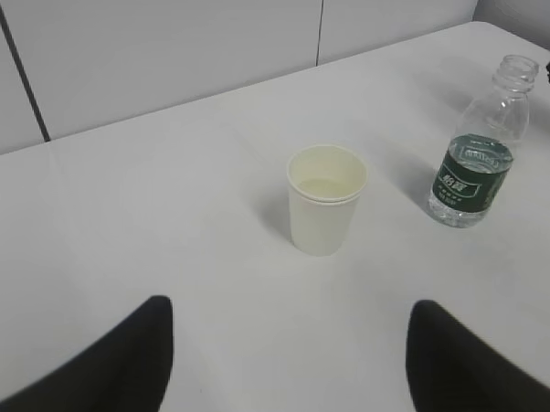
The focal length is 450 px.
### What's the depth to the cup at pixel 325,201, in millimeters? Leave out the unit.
373

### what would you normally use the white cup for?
it's normally used for holding a drink.

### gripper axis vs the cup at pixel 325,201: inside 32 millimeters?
No.

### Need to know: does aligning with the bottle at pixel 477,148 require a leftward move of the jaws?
No.

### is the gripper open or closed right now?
it's open, with a wide gap between the two dark fingers.

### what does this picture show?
a white paper cup and a clear plastic bottle with a green label sit on a white table, with two dark gripper fingers at the bottom edge.

